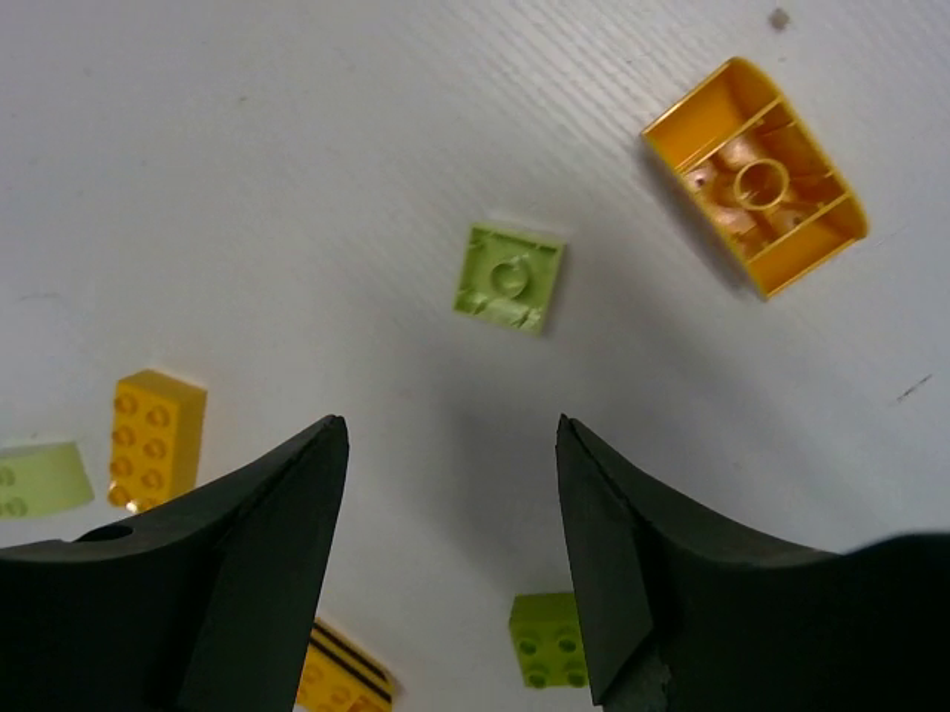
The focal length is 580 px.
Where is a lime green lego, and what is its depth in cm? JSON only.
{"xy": [509, 270], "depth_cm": 19.6}
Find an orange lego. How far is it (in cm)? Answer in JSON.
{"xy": [734, 141], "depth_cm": 15.8}
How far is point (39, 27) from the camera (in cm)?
23.2
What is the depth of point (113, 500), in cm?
26.3
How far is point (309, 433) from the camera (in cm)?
12.9
